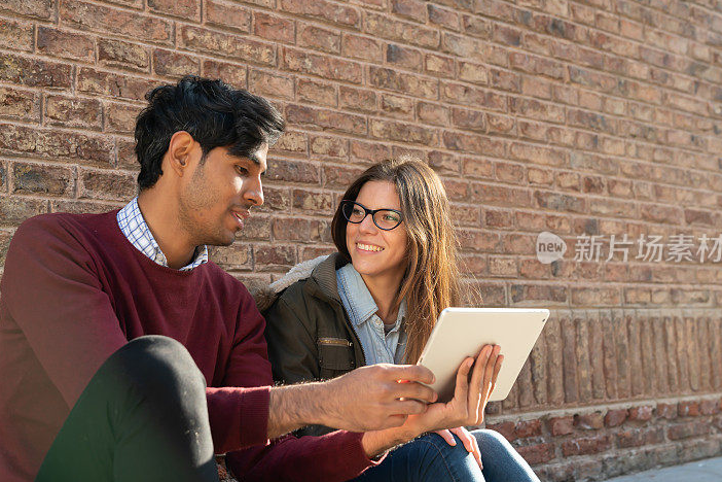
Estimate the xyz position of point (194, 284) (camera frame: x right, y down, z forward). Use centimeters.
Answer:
(-44, 12, 213)

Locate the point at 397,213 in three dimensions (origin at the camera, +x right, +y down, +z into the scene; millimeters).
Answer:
(122, -91, 2697)

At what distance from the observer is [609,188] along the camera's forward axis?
4.17 m

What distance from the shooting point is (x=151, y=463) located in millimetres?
1368

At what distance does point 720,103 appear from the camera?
4.76 m

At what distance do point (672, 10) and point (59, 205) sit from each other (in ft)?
11.9

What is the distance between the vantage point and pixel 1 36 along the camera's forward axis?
2402 mm

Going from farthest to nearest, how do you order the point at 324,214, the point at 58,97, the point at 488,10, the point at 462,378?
the point at 488,10 → the point at 324,214 → the point at 58,97 → the point at 462,378

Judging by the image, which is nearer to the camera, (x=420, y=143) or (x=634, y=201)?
(x=420, y=143)

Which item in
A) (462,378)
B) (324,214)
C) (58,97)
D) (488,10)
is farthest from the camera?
(488,10)

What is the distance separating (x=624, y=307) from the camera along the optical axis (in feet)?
13.7

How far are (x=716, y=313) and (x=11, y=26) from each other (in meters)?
3.89

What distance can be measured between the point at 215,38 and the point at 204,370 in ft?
4.27

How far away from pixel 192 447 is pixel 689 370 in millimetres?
3653

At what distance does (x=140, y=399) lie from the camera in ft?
4.57

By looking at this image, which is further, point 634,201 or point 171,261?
point 634,201

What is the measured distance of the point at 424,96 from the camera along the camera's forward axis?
3.50 metres

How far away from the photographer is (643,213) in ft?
14.1

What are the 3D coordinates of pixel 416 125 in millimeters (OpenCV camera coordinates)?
(236, -497, 3456)

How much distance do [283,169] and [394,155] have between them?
58 centimetres

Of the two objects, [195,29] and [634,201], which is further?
[634,201]

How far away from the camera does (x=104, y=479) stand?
143cm

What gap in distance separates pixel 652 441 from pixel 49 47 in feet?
11.1
